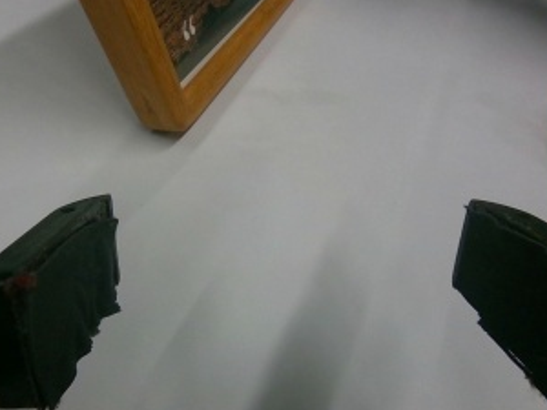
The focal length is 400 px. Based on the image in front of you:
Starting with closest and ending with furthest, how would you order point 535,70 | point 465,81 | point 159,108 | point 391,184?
point 159,108 < point 391,184 < point 465,81 < point 535,70

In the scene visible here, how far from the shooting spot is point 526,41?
0.983ft

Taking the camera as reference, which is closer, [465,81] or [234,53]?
[234,53]

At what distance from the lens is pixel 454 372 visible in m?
0.139

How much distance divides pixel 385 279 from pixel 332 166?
0.189ft

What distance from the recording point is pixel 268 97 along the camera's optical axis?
205 millimetres

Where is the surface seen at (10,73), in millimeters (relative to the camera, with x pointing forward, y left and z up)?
(179, 125, 62)

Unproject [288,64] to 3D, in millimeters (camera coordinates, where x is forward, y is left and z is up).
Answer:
(225, -8, 79)

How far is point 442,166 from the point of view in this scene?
20.0cm

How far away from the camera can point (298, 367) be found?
12.9 cm

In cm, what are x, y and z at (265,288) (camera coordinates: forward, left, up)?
(14.2, 0.3, -3.0)

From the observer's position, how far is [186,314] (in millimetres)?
131

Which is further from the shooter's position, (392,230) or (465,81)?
(465,81)

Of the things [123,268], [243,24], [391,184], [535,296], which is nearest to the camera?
[535,296]

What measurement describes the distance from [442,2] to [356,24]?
9.3 centimetres

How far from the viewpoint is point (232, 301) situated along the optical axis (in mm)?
137

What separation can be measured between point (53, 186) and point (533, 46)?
0.329m

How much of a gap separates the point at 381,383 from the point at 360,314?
2.4 cm

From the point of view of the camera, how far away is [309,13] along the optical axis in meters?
0.263

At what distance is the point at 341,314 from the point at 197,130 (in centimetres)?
10.2

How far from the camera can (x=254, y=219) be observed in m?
0.159

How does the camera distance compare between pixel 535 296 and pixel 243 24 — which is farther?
pixel 243 24

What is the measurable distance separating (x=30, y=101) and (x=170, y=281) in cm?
11.0
